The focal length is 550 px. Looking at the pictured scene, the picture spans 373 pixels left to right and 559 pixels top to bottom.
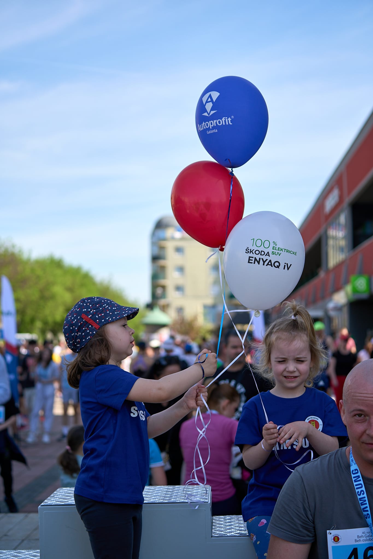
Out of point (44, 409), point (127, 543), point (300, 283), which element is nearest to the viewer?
point (127, 543)

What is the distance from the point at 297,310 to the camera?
3.02 metres

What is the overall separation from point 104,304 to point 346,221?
78.4 feet

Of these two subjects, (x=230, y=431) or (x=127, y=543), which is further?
(x=230, y=431)

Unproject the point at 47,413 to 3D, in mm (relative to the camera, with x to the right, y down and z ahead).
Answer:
(-2977, 2869, 11695)

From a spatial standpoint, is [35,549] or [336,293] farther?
[336,293]

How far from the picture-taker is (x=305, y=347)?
112 inches

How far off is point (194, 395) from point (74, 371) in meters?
0.61

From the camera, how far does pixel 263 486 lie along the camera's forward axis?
2.71 metres

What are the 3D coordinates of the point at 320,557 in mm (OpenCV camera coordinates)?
(460, 958, 1883)

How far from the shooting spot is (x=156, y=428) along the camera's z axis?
111 inches

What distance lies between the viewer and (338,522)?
1.84m

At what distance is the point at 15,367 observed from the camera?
926cm

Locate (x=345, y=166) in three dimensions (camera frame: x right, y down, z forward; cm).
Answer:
(714, -509, 2458)

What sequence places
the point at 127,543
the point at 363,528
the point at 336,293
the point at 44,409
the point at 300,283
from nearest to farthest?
the point at 363,528 < the point at 127,543 < the point at 44,409 < the point at 336,293 < the point at 300,283

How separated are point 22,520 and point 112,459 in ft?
10.9

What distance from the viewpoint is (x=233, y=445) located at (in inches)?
162

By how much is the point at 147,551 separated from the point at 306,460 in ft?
3.13

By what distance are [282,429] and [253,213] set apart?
1.24 meters

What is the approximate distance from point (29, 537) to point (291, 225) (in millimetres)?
3601

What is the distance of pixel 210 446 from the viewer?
4098mm

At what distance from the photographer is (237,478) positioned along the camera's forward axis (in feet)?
13.8

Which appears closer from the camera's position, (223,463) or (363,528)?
(363,528)
